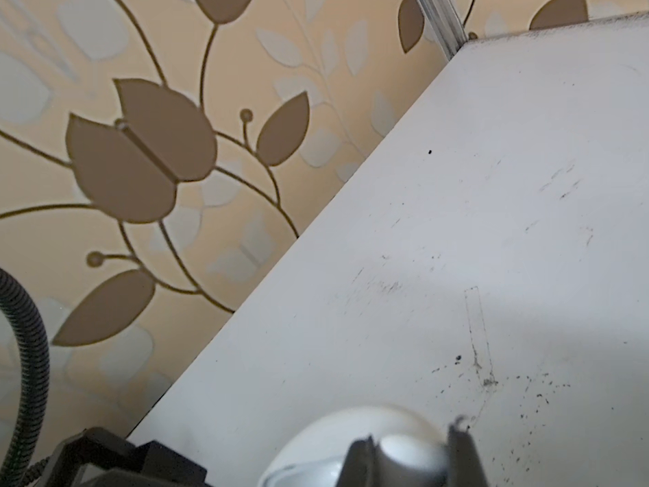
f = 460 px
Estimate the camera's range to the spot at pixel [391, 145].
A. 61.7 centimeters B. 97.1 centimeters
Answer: A.
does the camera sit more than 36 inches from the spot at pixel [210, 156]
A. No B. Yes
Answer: A.
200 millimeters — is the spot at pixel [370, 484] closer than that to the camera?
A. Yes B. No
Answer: A.
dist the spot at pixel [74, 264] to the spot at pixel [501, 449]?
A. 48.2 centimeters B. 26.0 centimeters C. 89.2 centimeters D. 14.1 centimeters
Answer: A.
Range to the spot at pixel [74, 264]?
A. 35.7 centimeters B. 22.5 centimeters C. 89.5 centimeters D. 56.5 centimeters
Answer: D.
